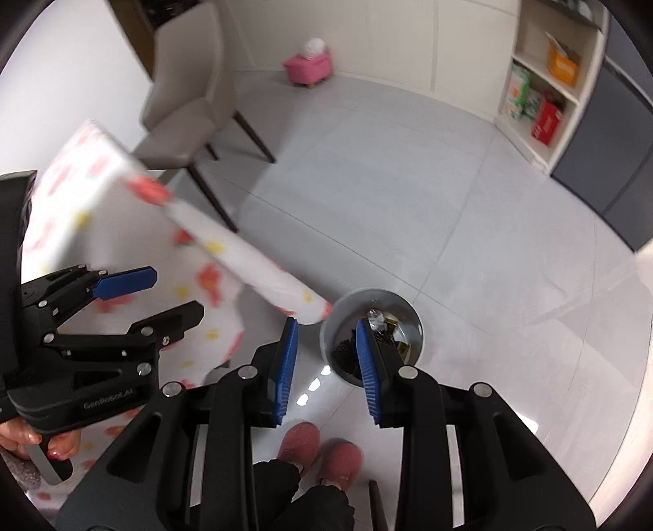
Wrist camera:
> The spot at pixel (319, 194) or the spot at pixel (367, 72): which one is nearer the camera?
The spot at pixel (319, 194)
> Which is further off, the spot at pixel (253, 324) or the spot at pixel (320, 152)?
The spot at pixel (320, 152)
> How far is the spot at pixel (400, 141) from where the picture was taken? Write numbers in words.
Forty-four inches
